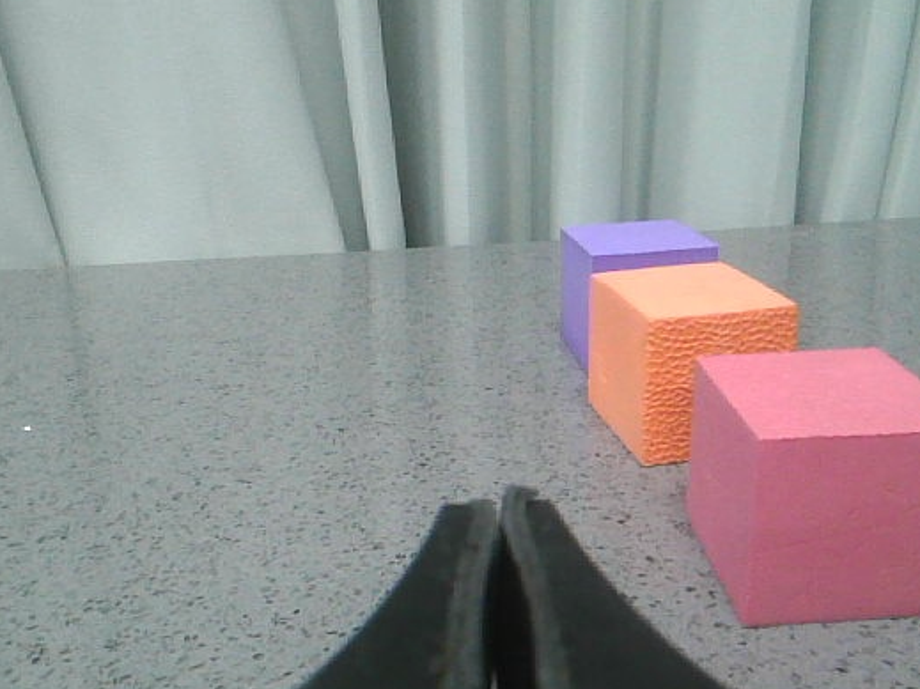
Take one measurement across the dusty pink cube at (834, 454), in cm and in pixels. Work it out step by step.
Physical span ≈ 8.0 cm
Endpoints: (829, 352), (843, 619)
Apparent span = √((843 − 829)² + (619 − 352)²) = 267 px
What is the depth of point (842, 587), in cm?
24.0
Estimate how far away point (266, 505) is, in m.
0.31
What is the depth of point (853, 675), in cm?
22.5
